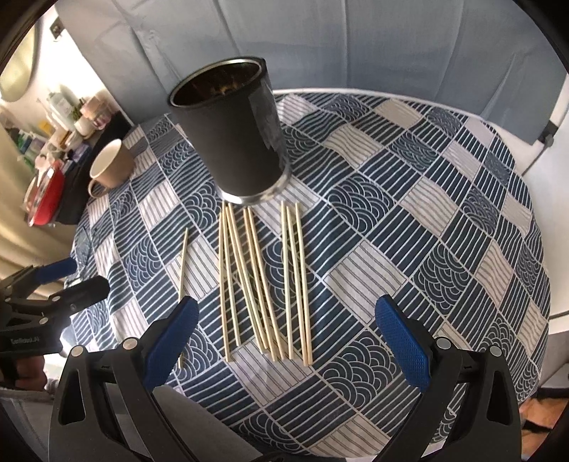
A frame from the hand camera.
Tell which is farther away: the round counter near (445, 199) or pixel (102, 243).
A) pixel (102, 243) B) the round counter near (445, 199)
A
distance camera pixel (374, 322)
A) 9.6 cm B) 4.4 cm C) 2.0 cm D) 20.9 cm
D
Give me the range from the camera to pixel (200, 231).
A) 28.6 cm B) 83.0 cm C) 48.8 cm
A
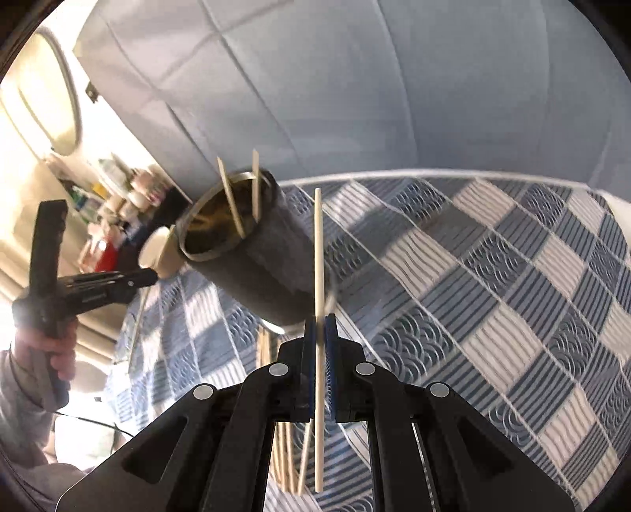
Tell which is farther away: the holder near (252, 256) or pixel (434, 133).
A) the holder near (252, 256) B) pixel (434, 133)
B
distance camera pixel (407, 281)
A) 5.5 cm B) 2.5 cm C) 26.7 cm D) 12.1 cm
C
Give me the range from the camera to pixel (210, 398).
A) 25.4 cm B) 15.8 cm C) 6.1 cm D) 9.9 cm
C
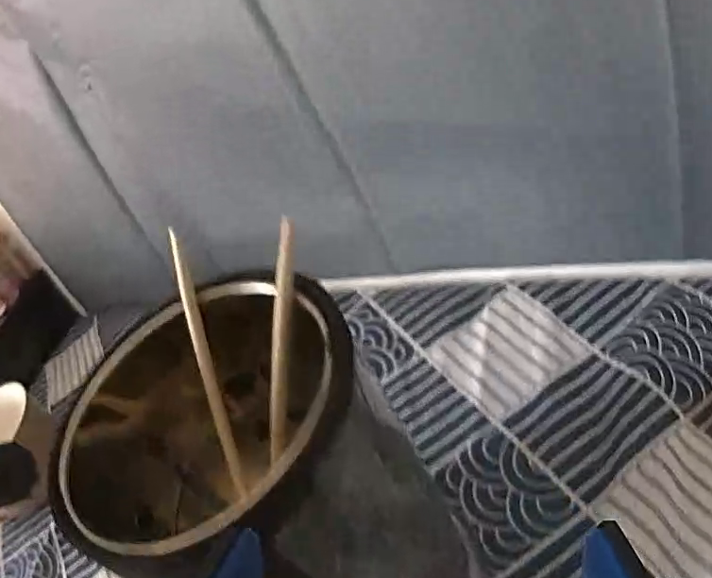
Tell which is farther away: pixel (382, 324) or the dark cylindrical holder near (339, 541).
A) the dark cylindrical holder near (339, 541) B) pixel (382, 324)
B
distance camera pixel (552, 436)
A) 52.5 cm B) 28.0 cm
B
Give me the range from the camera to pixel (46, 179).
A) 75.6 cm B) 45.9 cm
B
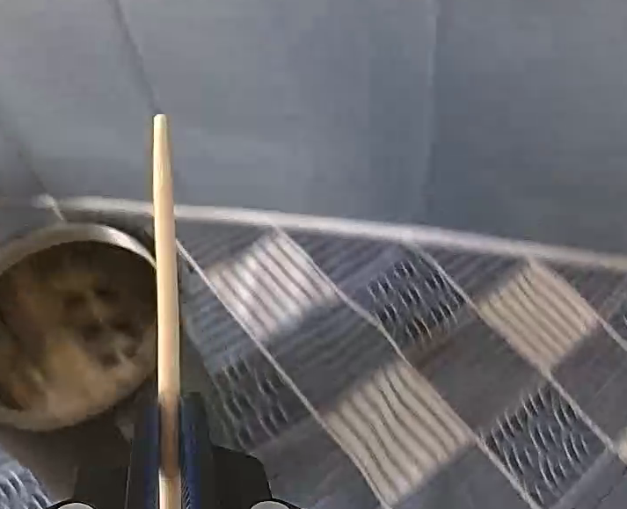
Tell which is farther away: the round metal tin near (61, 333) or pixel (529, 36).
A) pixel (529, 36) B) the round metal tin near (61, 333)
A
distance camera pixel (363, 478)
A) 30.4 cm B) 43.2 cm C) 61.5 cm D) 87.5 cm
A
Give me the range from the camera to pixel (144, 199).
A) 73.5 cm B) 45.6 cm
B
